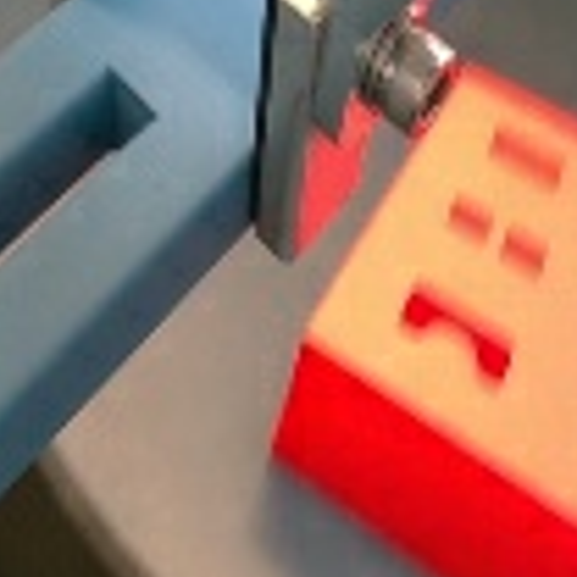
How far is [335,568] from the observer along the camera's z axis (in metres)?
0.325

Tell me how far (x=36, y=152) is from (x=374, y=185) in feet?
1.272

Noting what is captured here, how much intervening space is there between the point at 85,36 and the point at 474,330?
0.251m

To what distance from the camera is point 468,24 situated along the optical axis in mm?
589

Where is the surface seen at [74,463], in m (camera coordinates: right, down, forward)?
(-0.080, 0.049, 0.317)

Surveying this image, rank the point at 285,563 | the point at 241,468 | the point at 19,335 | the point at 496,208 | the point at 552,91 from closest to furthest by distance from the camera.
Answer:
the point at 19,335 → the point at 285,563 → the point at 241,468 → the point at 496,208 → the point at 552,91

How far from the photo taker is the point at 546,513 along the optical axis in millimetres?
307

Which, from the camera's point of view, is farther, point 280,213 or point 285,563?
point 285,563

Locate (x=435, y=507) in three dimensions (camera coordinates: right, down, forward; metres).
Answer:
(0.052, 0.059, 0.325)

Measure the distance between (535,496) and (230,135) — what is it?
0.213 m

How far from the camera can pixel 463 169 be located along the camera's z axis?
42.9cm

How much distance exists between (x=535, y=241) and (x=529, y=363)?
72 mm

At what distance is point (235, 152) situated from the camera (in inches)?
4.89

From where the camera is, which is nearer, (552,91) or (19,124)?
(19,124)

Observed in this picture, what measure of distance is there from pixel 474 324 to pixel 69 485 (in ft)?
0.596

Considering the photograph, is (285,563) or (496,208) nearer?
(285,563)

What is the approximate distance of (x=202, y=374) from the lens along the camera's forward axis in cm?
36.6

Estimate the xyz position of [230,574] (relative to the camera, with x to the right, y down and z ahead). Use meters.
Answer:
(-0.021, 0.076, 0.309)

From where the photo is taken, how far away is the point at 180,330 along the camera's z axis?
379 millimetres

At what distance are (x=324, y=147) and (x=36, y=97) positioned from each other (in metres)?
0.043

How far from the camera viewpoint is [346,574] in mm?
326

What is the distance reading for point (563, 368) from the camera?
353 mm

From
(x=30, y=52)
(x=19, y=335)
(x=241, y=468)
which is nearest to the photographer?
(x=19, y=335)
